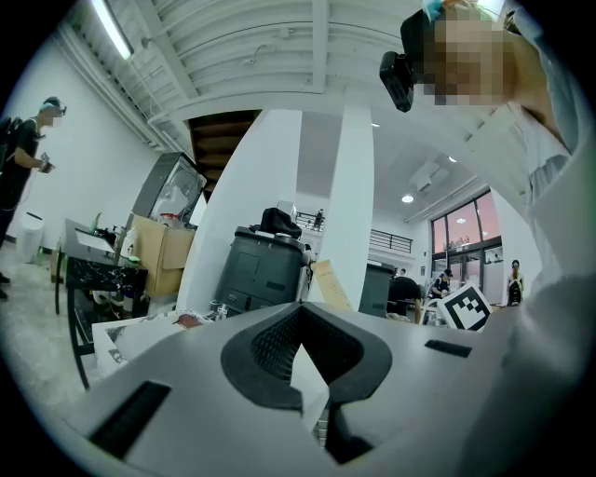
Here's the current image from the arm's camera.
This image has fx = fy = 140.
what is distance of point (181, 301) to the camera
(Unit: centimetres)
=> Maybe 78.6 cm.
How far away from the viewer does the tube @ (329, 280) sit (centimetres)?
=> Roughly 28.0 cm from the viewpoint.
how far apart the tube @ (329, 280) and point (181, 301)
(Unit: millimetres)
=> That's roughly 1107 mm.
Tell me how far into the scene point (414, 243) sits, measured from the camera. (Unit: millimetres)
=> Roughly 6264 mm.
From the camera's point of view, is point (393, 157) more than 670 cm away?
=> no
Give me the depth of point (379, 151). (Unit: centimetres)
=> Looks like 408.1 cm.
